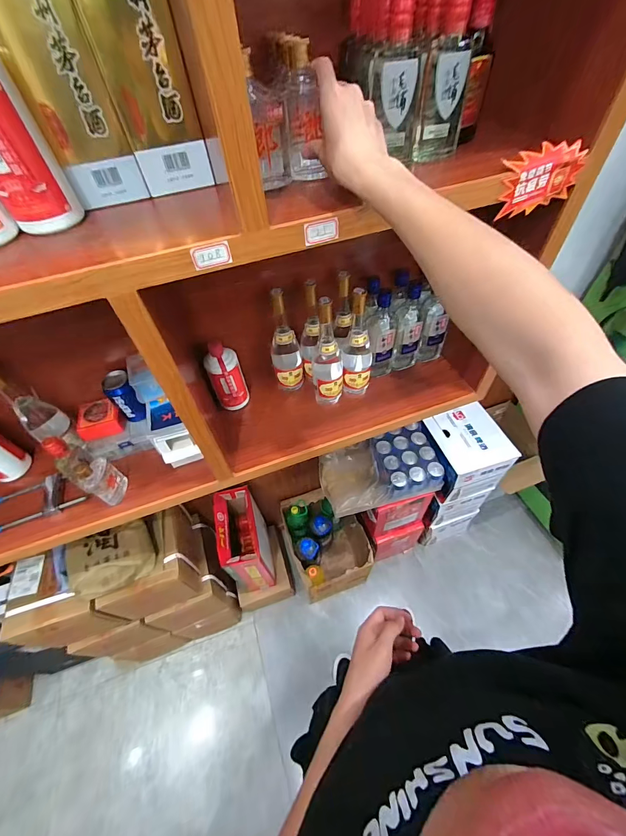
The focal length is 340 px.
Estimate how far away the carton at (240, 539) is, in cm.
130.5
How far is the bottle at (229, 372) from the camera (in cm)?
80.1
